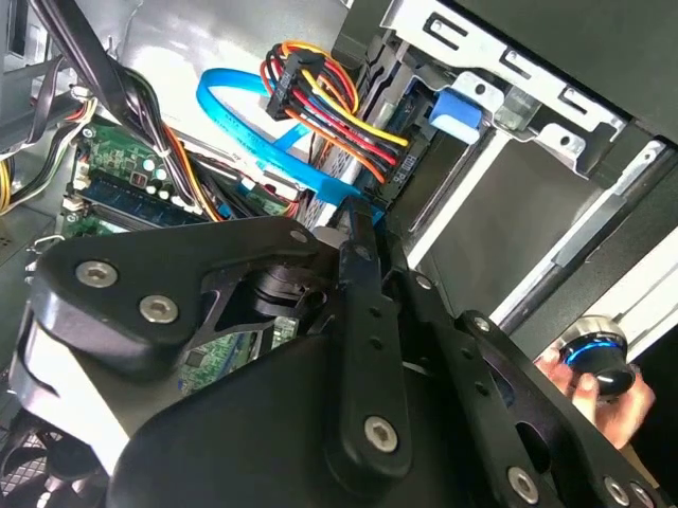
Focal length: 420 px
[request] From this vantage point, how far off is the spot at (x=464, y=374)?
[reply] 86 mm.
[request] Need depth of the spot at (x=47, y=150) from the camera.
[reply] 296 mm.
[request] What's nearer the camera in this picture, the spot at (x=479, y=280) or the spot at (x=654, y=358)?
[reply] The spot at (x=479, y=280).
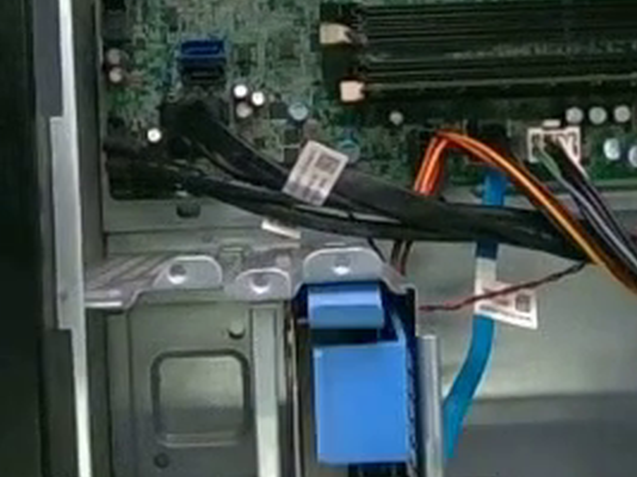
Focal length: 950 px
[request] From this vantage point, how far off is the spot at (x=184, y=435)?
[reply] 371 mm.
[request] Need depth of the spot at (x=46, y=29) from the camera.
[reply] 195 mm.
